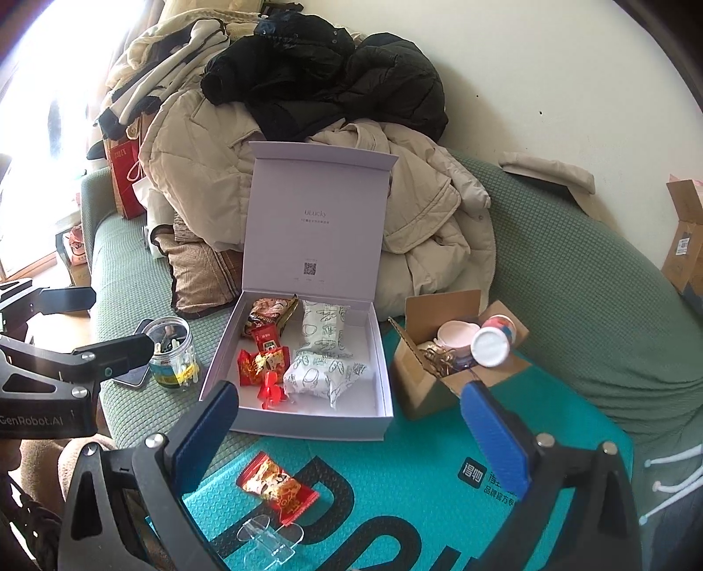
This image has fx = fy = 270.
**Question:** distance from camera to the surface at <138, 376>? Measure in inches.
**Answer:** That's 12.0 inches.

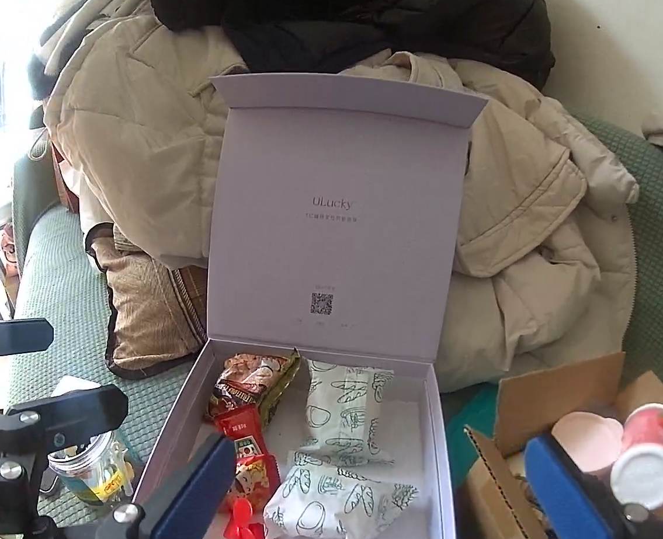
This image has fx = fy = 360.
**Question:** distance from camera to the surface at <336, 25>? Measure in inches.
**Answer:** That's 15.7 inches.

